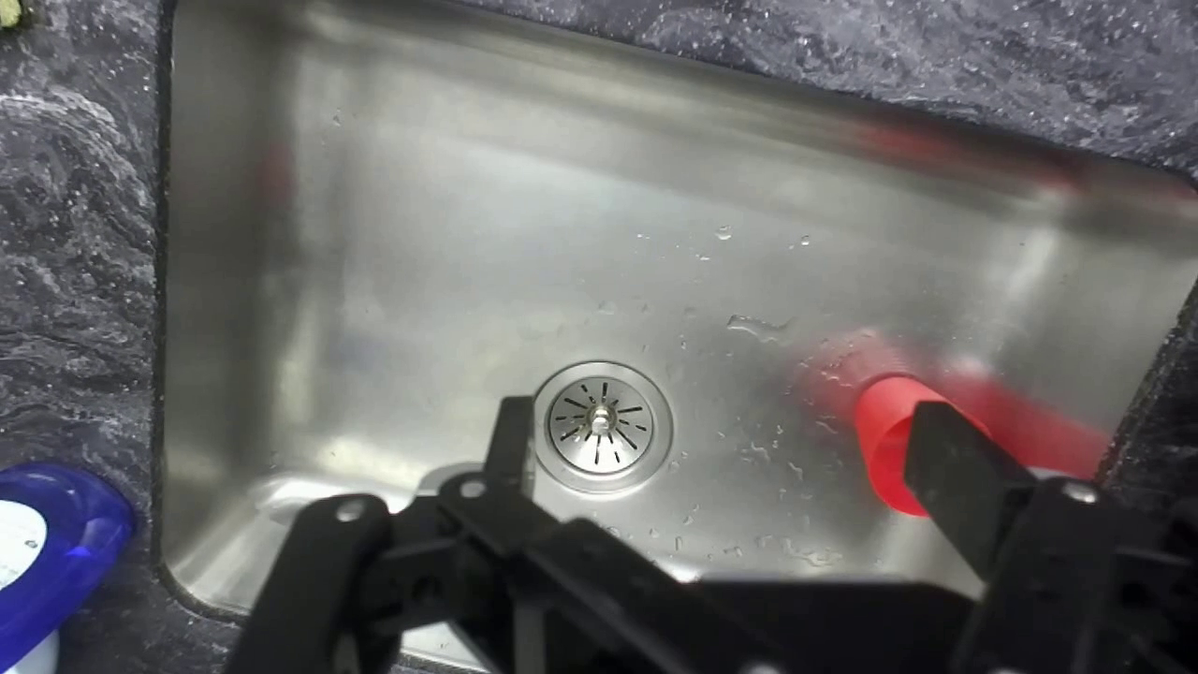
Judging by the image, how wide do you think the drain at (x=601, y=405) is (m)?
0.098m

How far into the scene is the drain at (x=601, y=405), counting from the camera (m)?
0.529m

